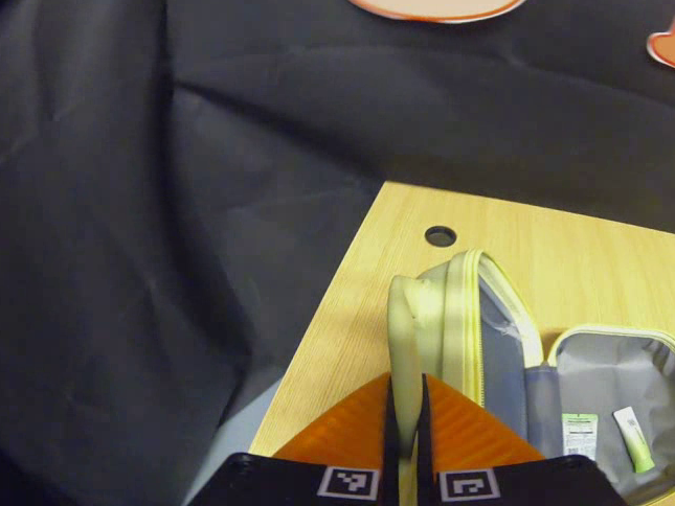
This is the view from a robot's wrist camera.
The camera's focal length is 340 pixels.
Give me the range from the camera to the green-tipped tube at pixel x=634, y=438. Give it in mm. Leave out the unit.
227
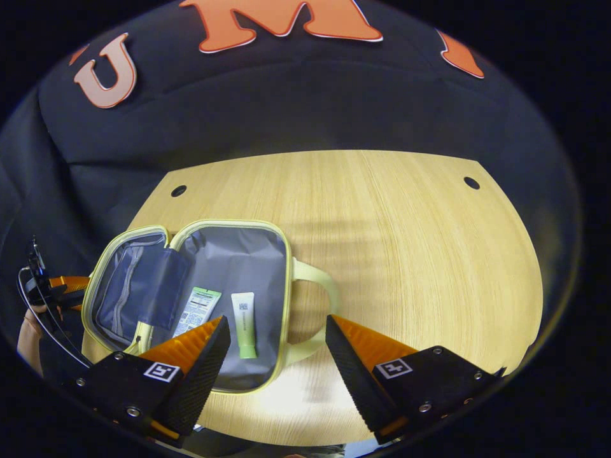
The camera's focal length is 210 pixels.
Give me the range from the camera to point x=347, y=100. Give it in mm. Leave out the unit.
381
